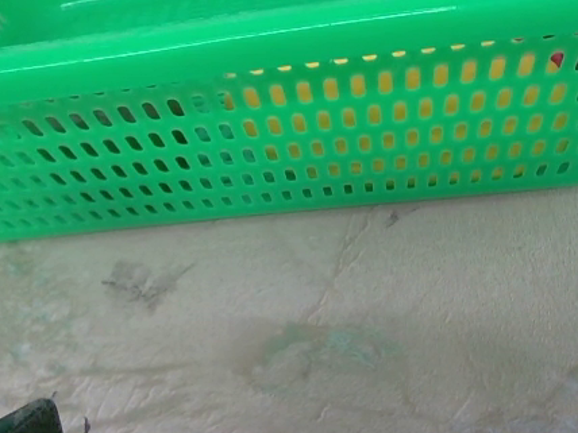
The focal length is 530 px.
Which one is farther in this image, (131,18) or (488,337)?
(131,18)

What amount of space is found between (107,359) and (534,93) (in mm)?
159

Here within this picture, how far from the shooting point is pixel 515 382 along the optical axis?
0.494 ft

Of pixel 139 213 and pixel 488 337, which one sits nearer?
pixel 488 337

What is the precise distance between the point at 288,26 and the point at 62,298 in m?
0.142

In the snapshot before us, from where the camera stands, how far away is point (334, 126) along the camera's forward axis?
157 millimetres

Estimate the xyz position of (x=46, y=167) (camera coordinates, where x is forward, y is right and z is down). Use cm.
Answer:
(17.5, -7.7, -1.5)

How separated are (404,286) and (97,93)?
11.2cm

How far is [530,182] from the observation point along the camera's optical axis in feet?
0.609

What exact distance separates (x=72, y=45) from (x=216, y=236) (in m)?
0.099

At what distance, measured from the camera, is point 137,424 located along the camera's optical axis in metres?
0.165

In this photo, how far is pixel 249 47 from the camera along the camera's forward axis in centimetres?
12.2

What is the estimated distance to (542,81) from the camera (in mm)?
140

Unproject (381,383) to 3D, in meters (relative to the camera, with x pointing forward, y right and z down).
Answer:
(0.158, 0.028, 0.051)

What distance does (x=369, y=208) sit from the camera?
20.5 centimetres

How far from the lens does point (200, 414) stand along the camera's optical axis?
0.535 ft

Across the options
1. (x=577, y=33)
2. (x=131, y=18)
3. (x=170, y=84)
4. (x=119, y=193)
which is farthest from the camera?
(x=131, y=18)

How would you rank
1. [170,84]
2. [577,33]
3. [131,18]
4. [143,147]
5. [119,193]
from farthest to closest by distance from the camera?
1. [131,18]
2. [119,193]
3. [143,147]
4. [170,84]
5. [577,33]

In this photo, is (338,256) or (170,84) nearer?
(170,84)

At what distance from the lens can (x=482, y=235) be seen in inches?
7.39

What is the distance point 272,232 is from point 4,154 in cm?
9.3

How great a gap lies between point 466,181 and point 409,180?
0.065ft

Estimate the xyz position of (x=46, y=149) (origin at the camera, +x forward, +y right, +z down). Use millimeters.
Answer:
(166, -73, -20)
